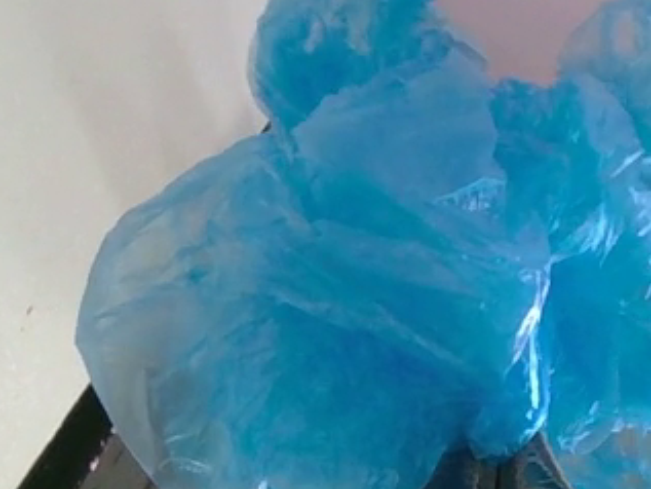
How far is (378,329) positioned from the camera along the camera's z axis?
12.2cm

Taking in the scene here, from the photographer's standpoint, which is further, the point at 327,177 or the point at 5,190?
the point at 5,190

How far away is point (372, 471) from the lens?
4.95 inches

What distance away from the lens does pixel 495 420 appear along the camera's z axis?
0.394 feet

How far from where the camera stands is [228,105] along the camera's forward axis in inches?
21.34

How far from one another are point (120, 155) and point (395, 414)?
0.346 meters

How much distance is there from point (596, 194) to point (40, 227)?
315mm

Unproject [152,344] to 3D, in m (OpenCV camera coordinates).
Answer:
(-0.024, 0.015, 0.134)

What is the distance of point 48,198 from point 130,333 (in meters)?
0.284

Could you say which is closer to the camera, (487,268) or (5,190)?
(487,268)

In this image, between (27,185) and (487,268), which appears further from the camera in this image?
(27,185)

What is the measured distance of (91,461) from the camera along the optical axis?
44.2 cm

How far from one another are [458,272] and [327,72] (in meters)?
0.038

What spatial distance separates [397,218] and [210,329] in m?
0.032

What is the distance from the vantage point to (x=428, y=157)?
12.4 cm

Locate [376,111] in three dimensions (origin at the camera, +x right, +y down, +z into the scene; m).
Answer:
(0.008, -0.018, 0.127)

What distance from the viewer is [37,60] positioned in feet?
1.288

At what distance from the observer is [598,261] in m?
0.129

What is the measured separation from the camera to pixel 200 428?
0.432ft

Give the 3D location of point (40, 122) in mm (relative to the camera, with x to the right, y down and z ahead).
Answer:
(-113, -49, 397)

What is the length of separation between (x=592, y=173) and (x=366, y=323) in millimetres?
40
